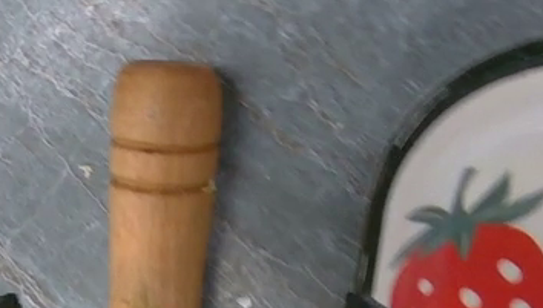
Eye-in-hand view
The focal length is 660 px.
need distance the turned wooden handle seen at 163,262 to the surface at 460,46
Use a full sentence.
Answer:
Measured point to point, the turned wooden handle seen at 163,262 and the surface at 460,46 are 94 millimetres apart.
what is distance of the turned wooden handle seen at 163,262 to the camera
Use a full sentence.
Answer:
In this image, the depth of the turned wooden handle seen at 163,262 is roughly 171 millimetres.
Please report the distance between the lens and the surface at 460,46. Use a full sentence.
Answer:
In camera coordinates, the surface at 460,46 has a depth of 179 millimetres.
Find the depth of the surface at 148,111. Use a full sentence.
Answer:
Measured from the camera, the surface at 148,111 is 163 millimetres away.
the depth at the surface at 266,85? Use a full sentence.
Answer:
From where the picture was taken, the surface at 266,85 is about 187 millimetres away.
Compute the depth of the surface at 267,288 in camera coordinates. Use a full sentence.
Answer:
From the viewpoint of this photo, the surface at 267,288 is 197 millimetres away.
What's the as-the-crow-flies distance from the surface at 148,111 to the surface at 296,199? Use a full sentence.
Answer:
The vector from the surface at 148,111 to the surface at 296,199 has a length of 52 millimetres.
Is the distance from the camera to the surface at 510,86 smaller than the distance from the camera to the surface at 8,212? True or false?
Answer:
true
